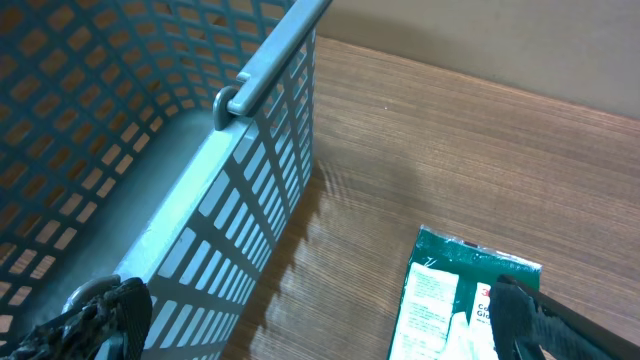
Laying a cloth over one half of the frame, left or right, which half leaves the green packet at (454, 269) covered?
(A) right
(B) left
(A)

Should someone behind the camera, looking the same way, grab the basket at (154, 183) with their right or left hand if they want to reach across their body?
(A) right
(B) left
(A)

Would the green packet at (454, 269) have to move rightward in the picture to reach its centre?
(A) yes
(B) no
(B)

